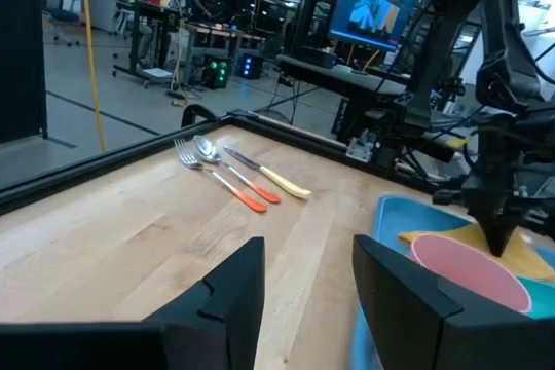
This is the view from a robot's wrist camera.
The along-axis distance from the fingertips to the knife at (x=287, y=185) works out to 42 cm.
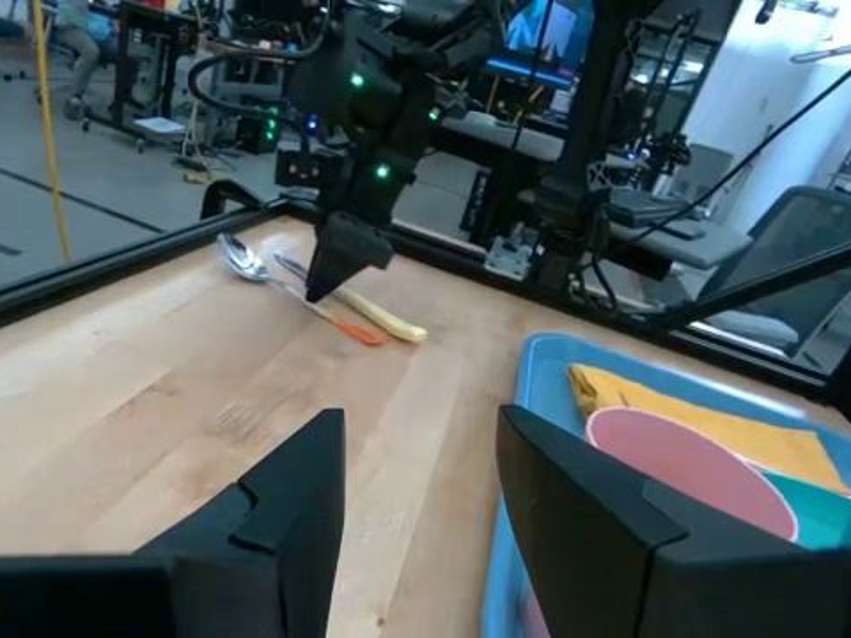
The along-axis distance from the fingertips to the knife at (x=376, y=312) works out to 42 cm.
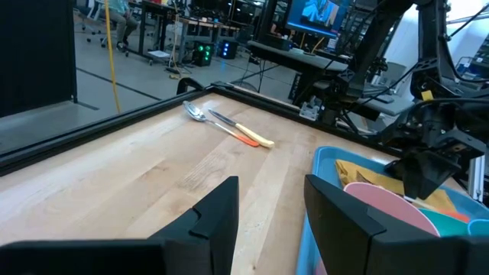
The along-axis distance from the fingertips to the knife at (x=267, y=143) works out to 40 cm.
